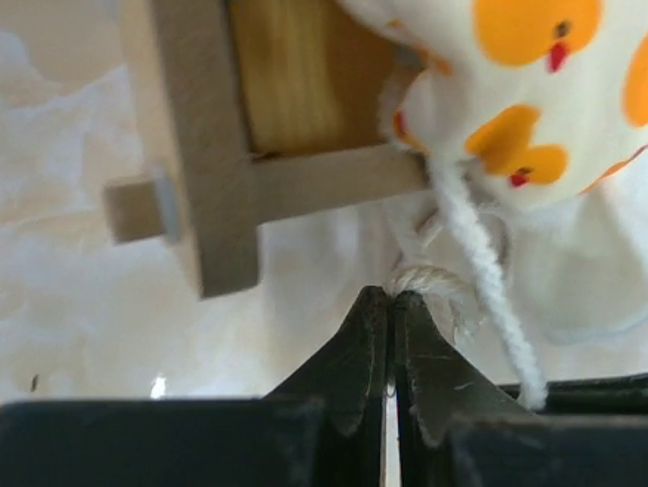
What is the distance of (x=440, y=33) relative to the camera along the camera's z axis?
0.060 m

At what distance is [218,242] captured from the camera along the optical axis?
8.3cm

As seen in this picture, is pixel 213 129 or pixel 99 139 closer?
pixel 213 129

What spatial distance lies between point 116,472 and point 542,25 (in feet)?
0.186

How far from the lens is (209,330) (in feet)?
0.635

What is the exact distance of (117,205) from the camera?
0.092 metres

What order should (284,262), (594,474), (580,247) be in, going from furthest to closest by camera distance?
(284,262), (580,247), (594,474)

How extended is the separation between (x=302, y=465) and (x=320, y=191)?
2.44 inches

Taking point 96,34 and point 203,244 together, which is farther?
point 96,34

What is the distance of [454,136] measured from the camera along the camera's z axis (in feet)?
0.241

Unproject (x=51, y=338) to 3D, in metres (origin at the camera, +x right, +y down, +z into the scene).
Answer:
(-0.079, 0.028, 0.179)

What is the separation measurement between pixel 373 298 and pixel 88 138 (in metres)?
0.099

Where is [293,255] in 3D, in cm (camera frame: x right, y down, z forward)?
(-1.0, 0.4, 20.0)

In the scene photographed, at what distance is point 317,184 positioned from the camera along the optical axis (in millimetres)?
92

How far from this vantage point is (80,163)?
0.174m

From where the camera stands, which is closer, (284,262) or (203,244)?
(203,244)

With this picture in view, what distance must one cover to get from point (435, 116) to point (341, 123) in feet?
0.100

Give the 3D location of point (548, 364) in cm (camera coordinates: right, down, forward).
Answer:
(9.8, 5.3, 24.4)

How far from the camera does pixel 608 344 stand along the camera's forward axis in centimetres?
25.5

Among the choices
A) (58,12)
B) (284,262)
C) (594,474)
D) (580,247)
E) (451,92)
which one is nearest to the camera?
(594,474)

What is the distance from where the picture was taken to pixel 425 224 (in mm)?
199

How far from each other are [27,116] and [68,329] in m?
0.062
